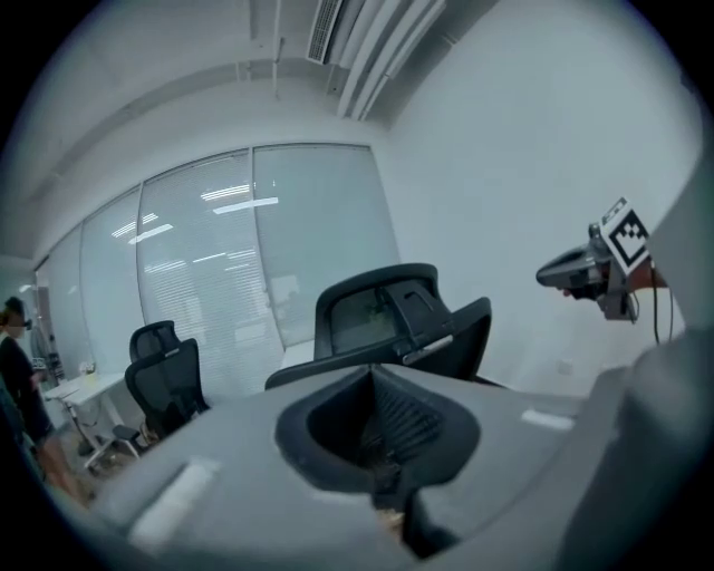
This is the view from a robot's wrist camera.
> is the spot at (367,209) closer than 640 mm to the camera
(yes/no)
no
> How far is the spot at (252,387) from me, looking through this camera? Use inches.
The depth is 38.6 in.
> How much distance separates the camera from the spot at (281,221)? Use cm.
Around 108.3 cm.
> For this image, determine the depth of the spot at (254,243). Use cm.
Approximately 101.9 cm.
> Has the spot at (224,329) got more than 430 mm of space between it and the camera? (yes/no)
yes
